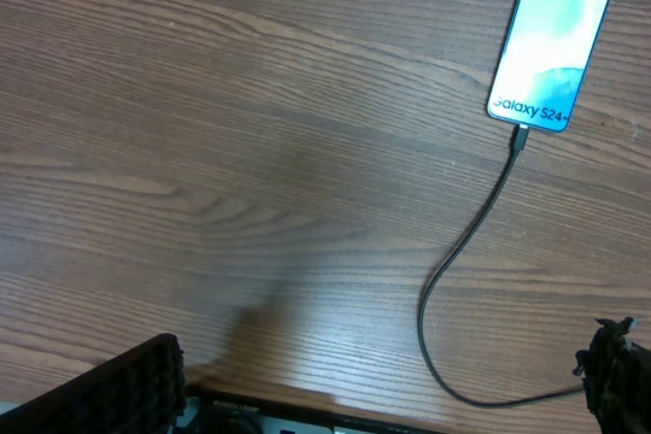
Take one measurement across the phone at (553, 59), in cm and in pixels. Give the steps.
Actual size: about 7.4 cm
Edge pixels: (505, 45), (585, 69)
Size in pixels = sqrt((585 - 505)^2 + (69 - 45)^2) = 84 px
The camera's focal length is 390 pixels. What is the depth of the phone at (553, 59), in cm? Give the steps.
Depth = focal length * actual size / size in pixels = 390 * 7.4 / 84 = 34.4 cm
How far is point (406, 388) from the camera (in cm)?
41.4
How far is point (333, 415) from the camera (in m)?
0.419
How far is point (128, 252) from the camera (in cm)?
37.5
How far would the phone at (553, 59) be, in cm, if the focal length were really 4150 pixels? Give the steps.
Depth = focal length * actual size / size in pixels = 4150 * 7.4 / 84 = 365.6 cm
